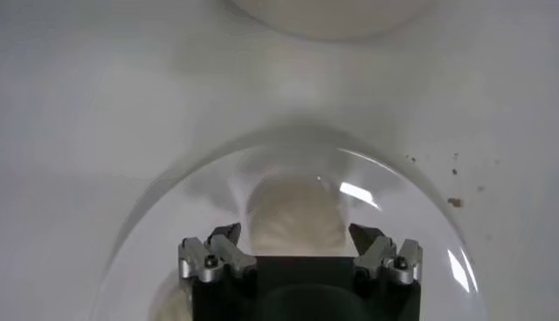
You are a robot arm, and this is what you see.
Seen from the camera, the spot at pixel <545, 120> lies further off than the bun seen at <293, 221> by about 4.8cm.
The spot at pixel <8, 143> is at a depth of 24.1cm.
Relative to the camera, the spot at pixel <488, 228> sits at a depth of 27.6cm.
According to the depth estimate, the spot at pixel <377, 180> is 25.8cm from the camera.
